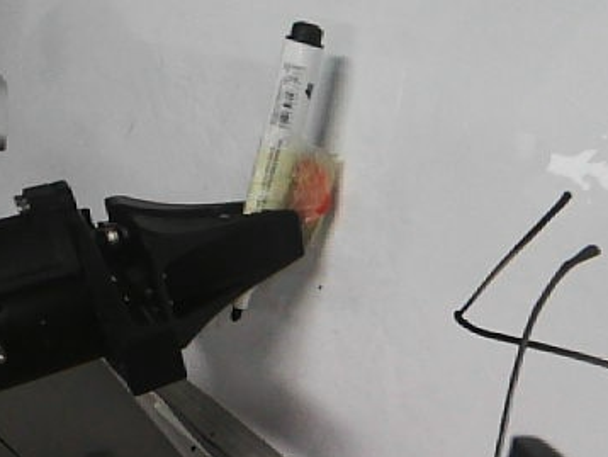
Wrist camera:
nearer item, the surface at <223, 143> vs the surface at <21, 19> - the surface at <223, 143>
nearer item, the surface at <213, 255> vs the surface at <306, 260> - the surface at <213, 255>
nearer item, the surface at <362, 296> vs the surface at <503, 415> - the surface at <503, 415>
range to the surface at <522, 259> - 11.1 inches
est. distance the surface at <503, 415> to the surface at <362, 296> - 3.3 inches
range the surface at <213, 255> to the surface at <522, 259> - 4.6 inches
